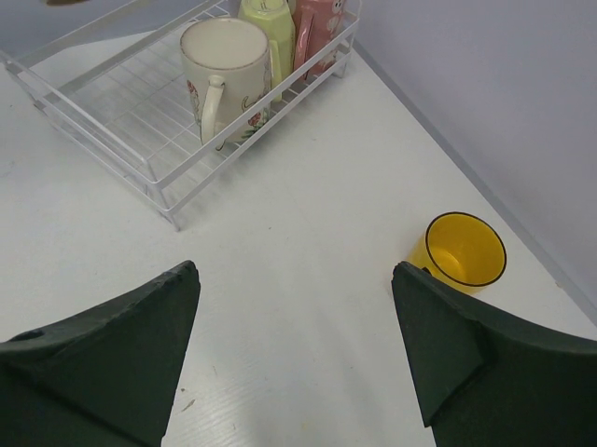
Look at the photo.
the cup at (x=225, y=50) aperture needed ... 4 inches
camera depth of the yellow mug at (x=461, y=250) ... 17 inches
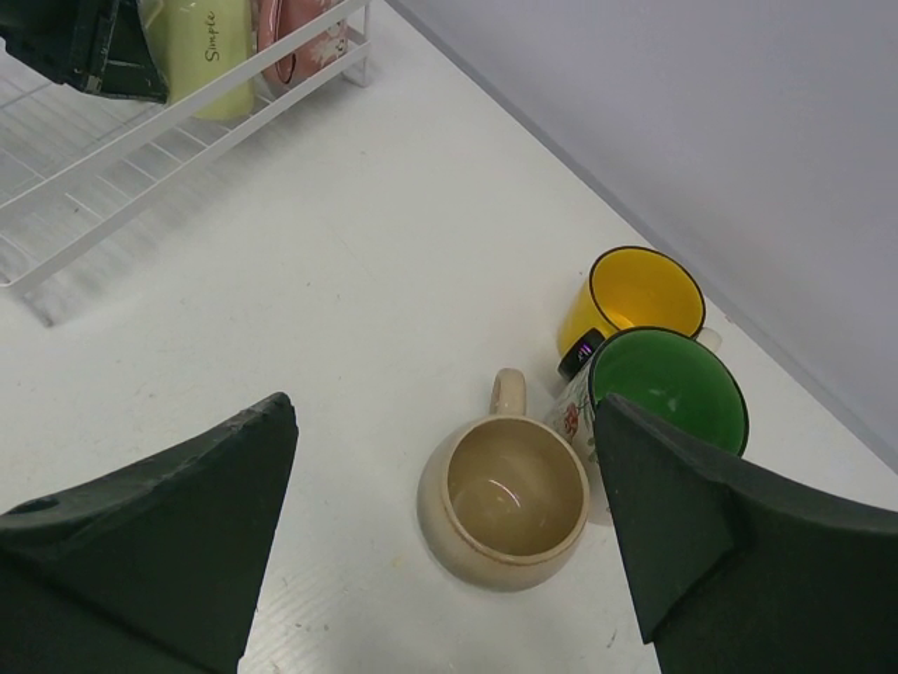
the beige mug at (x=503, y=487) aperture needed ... 4 inches
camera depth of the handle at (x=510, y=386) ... 14 inches
